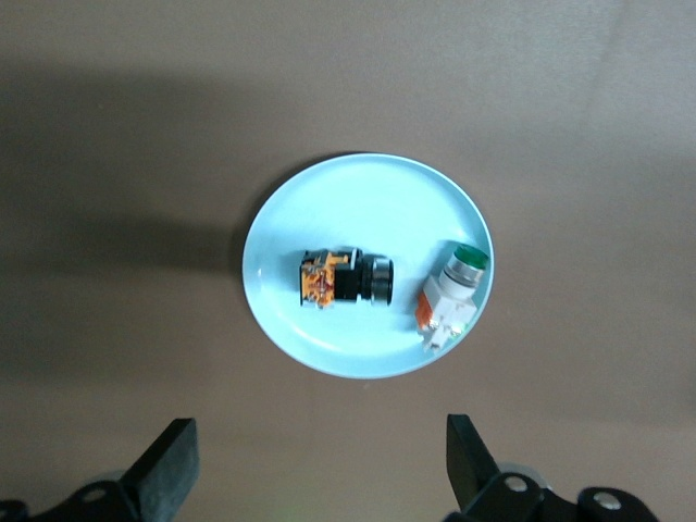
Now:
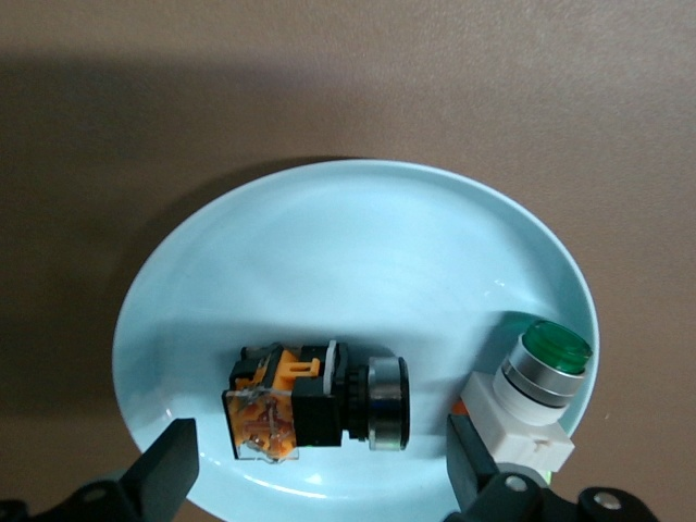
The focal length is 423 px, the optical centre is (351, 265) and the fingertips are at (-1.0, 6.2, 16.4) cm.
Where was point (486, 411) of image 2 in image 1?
[433, 290]
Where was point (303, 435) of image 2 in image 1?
[339, 291]
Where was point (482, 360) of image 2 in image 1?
[434, 268]
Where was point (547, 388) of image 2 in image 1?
[465, 276]
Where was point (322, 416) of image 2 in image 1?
[350, 280]
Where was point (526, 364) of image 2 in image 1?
[456, 265]
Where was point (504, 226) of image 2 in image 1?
[448, 194]
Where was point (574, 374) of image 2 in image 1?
[479, 269]
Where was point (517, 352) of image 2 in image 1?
[451, 260]
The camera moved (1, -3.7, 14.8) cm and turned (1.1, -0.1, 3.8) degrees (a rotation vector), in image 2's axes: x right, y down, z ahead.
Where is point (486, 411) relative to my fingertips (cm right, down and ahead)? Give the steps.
In image 1: (433, 290)
Lens distortion: small
With the camera's turn undone = (433, 290) rotated by (-1.1, 0.1, -3.8) degrees = (436, 293)
Disparity in y = 293 - 411 = -118 px
Pixels from centre = 293 - 265 = 28 px
Depth = (focal length * move down - pixels from centre * move ahead) / disparity = (423 * (-3.7) - 28 * 14.8) / (-118) = (-1565.1 - 414.4) / (-118) = -1979.5 / (-118) = 16.8 cm
Right of the camera = (x - centre x) * depth / focal length = (486 - 351) * 16.8 / 423 = 5.4 cm
Down from the camera = (y - centre y) * depth / focal length = (411 - 265) * 16.8 / 423 = 5.8 cm
Offset = (right, down, depth) - fingertips = (5.4, 5.8, 16.8) - (-1.0, 6.2, 16.4) = (6.4, -0.4, 0.4) cm
If I closed now, would that point be between the fingertips? no
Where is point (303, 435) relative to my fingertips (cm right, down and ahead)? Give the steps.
In image 1: (339, 291)
Lens distortion: small
With the camera's turn undone = (339, 291) rotated by (-1.1, 0.1, -3.8) degrees = (342, 300)
Disparity in y = 300 - 435 = -135 px
Pixels from centre = 300 - 265 = 35 px
Depth = (focal length * move down - pixels from centre * move ahead) / disparity = (423 * (-3.7) - 35 * 14.8) / (-135) = (-1565.1 - 518) / (-135) = -2083.1 / (-135) = 15.4 cm
Right of the camera = (x - centre x) * depth / focal length = (303 - 351) * 15.4 / 423 = -1.7 cm
Down from the camera = (y - centre y) * depth / focal length = (435 - 265) * 15.4 / 423 = 6.2 cm
Offset = (right, down, depth) - fingertips = (-1.7, 6.2, 15.4) - (-1.0, 6.2, 16.4) = (-0.7, 0.0, -1.0) cm
If I closed now, would that point be between the fingertips? yes
